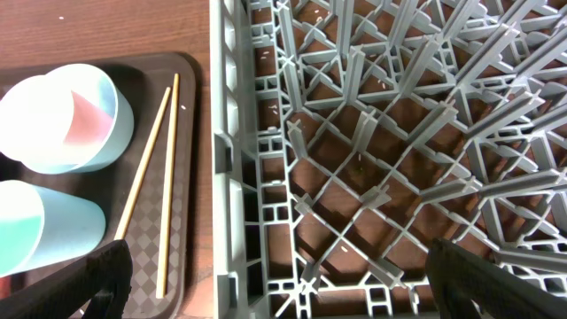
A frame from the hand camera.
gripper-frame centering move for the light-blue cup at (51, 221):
19.0 cm to the left, 7.5 cm down
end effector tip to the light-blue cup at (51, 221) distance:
23.6 cm
